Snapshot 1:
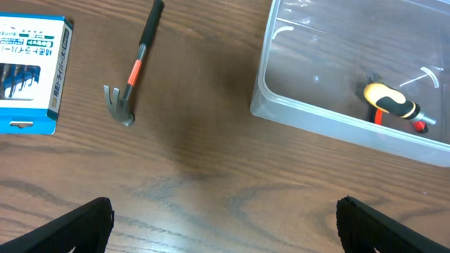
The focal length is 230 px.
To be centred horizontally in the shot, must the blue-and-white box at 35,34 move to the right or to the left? Right.
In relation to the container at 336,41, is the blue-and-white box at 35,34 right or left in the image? Left.
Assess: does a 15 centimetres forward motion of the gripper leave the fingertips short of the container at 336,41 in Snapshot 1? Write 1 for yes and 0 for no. 1
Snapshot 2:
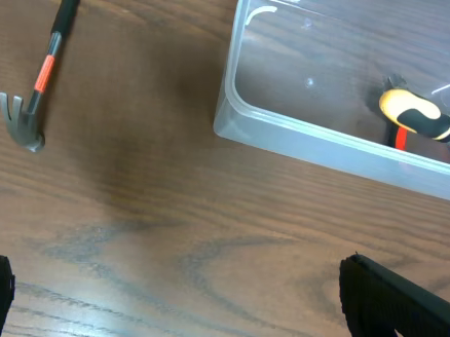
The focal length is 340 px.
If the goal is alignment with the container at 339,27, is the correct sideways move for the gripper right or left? Right.
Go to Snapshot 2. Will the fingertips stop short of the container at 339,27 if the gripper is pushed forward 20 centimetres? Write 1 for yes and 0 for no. 1
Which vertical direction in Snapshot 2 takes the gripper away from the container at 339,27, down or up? Down.
